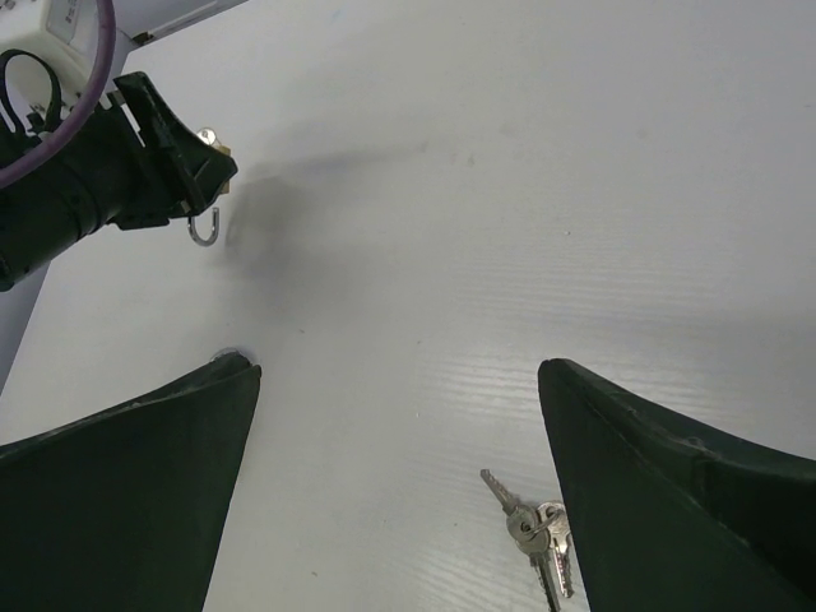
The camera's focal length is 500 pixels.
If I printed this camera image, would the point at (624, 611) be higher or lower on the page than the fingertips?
The point at (624, 611) is lower in the camera image.
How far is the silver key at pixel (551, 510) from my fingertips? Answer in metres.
The gap from the gripper tips to the silver key at pixel (551, 510) is around 0.160 meters.
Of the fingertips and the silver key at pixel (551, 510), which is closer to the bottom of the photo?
The silver key at pixel (551, 510) is nearer the bottom of the photo than the fingertips.
